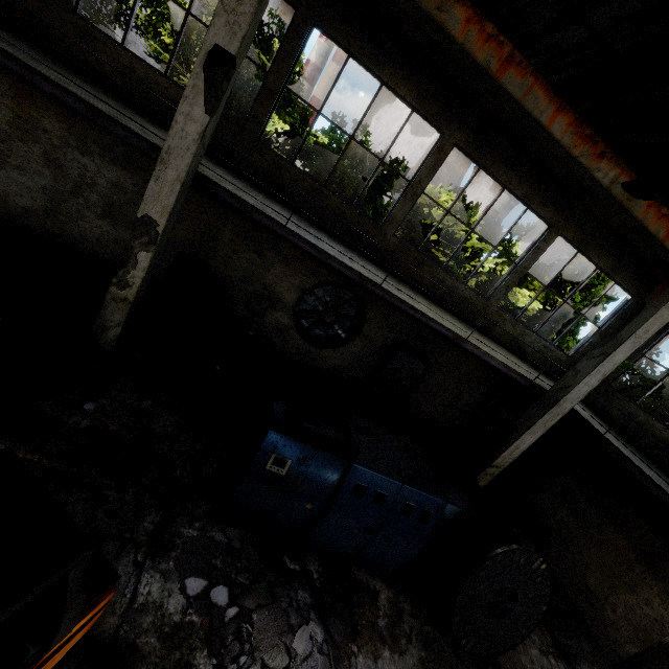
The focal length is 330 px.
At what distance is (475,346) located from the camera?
802cm

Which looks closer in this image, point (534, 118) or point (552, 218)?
point (534, 118)

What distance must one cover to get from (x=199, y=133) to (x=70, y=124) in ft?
15.4

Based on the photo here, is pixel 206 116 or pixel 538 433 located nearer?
pixel 206 116

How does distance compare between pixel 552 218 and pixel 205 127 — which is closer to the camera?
pixel 205 127

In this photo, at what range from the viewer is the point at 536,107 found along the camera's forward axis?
5.46 metres

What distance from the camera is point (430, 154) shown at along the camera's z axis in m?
8.41

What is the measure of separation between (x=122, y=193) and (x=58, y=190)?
1489mm

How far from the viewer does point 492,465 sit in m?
9.19

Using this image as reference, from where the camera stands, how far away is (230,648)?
4086 millimetres

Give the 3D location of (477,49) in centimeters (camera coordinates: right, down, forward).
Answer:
(216, -431, 506)

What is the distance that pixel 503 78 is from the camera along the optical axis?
5250 millimetres

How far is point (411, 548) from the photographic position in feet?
19.8

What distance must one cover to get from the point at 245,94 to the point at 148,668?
16.8 m

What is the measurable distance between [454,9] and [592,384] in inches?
322

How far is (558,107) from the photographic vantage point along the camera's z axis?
18.0ft

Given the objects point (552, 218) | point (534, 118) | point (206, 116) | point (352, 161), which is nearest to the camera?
point (206, 116)

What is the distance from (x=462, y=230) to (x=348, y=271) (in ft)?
35.1

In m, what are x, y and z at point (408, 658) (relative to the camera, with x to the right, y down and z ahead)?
(1.17, 5.15, 5.32)

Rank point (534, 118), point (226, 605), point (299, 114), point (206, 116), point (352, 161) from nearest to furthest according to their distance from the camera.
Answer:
point (226, 605) → point (206, 116) → point (534, 118) → point (299, 114) → point (352, 161)

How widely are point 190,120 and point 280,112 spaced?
1174 centimetres

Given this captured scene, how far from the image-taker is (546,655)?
274 inches

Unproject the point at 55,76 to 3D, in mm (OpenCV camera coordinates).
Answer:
(-4590, -4246, 5512)
